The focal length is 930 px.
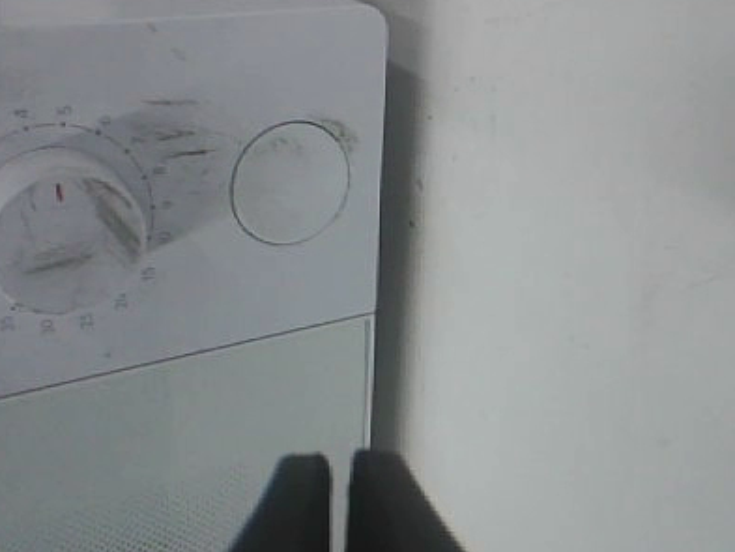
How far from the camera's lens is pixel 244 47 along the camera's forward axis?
0.237 metres

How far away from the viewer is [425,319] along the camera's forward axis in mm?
296

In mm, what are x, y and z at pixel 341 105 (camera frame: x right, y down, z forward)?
(-7, -46, 254)

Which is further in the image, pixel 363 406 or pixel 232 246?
pixel 363 406

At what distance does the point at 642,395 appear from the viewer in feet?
0.696

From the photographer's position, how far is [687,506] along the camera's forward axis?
205 millimetres

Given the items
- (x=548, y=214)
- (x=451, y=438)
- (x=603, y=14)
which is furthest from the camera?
(x=451, y=438)

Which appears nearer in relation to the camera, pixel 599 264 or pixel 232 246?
pixel 599 264

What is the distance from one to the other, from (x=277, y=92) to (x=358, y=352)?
0.088 meters

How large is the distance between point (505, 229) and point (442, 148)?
1.42 inches

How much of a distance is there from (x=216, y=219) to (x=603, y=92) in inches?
4.08

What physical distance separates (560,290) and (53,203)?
123mm

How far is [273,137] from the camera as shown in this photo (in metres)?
0.248

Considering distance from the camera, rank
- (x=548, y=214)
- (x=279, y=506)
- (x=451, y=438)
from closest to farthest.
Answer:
(x=279, y=506)
(x=548, y=214)
(x=451, y=438)

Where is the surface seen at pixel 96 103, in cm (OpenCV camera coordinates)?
(-6.5, -4.1, 22.3)

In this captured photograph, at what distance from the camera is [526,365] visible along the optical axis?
250mm

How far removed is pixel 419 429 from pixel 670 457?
116mm

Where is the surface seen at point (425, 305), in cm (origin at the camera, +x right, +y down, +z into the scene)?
(1.8, 0.9, 29.4)

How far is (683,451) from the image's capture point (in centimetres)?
20.3

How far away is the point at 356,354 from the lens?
0.290 metres

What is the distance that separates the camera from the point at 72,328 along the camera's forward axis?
0.789ft

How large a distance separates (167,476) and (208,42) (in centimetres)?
12.6

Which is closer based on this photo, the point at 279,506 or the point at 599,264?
the point at 279,506
